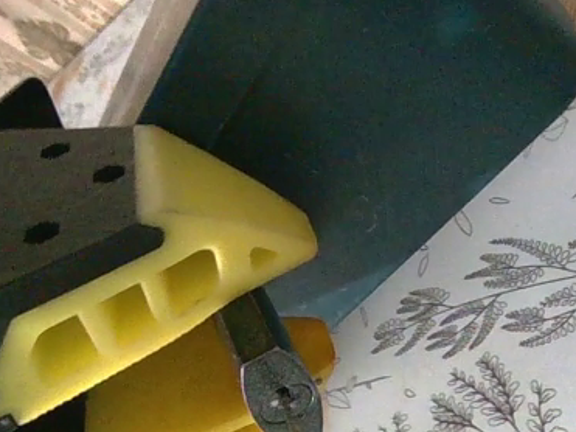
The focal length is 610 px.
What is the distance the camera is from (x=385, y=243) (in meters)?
0.154

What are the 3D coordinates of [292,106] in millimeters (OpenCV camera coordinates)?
(1, -22, 124)

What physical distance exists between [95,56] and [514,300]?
515 millimetres

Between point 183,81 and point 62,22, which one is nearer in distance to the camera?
point 183,81

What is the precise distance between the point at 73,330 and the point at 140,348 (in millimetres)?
11

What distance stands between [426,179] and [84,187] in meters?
0.075

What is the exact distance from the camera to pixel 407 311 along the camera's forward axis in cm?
20.1

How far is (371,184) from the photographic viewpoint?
140 millimetres

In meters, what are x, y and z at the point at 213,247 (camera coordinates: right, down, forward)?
(-0.013, 0.006, 0.105)

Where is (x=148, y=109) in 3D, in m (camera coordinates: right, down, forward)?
(-0.027, -0.021, 0.123)

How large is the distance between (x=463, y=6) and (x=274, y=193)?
0.051 meters

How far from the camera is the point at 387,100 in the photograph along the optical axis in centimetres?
12.5

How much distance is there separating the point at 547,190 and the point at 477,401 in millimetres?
67

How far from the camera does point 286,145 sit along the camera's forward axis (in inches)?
5.11

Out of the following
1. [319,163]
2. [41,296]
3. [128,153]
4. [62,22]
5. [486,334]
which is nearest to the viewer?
[41,296]

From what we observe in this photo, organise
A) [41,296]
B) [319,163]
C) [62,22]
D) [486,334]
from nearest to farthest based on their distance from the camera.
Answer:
1. [41,296]
2. [319,163]
3. [486,334]
4. [62,22]

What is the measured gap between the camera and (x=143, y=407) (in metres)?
0.135

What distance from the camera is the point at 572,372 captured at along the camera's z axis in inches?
6.02

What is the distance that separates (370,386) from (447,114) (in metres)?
0.107

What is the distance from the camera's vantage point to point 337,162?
135mm

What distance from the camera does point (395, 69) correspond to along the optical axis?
0.120 metres

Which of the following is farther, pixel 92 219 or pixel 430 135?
pixel 430 135
